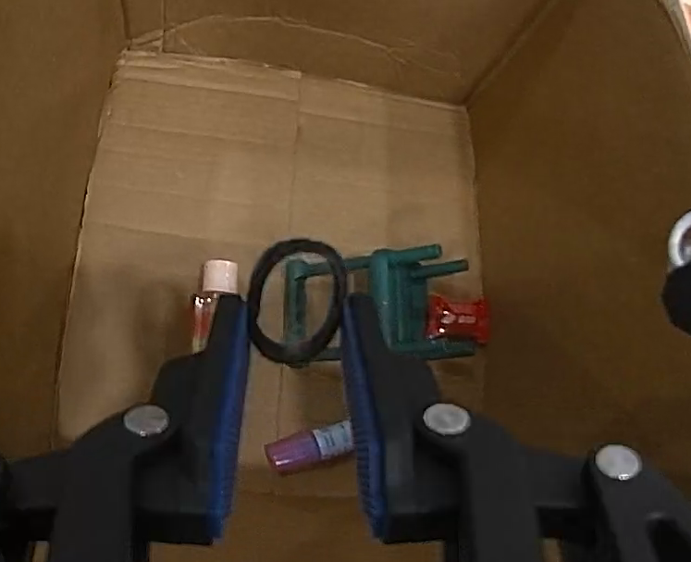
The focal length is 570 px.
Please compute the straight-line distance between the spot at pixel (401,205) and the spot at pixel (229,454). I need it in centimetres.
31.1cm
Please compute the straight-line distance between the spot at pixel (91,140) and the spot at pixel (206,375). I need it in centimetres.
27.1cm
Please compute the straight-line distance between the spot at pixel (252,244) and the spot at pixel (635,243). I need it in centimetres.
22.2cm
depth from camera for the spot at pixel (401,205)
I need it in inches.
15.1in
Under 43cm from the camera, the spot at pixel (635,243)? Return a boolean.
true
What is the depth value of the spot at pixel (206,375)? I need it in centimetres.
9.7cm
